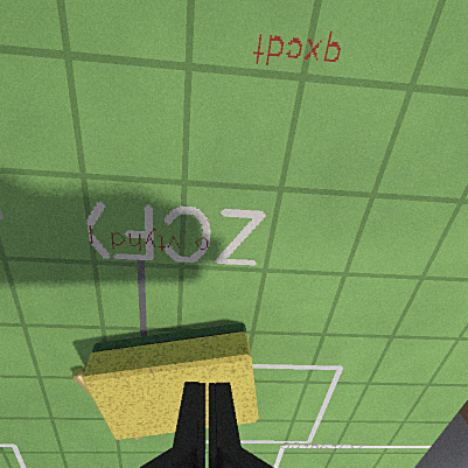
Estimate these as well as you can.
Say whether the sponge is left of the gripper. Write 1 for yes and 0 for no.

1

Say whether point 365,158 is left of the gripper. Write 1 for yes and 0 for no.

0

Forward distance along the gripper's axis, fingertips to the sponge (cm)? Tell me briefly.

About 3.9cm along the axis.

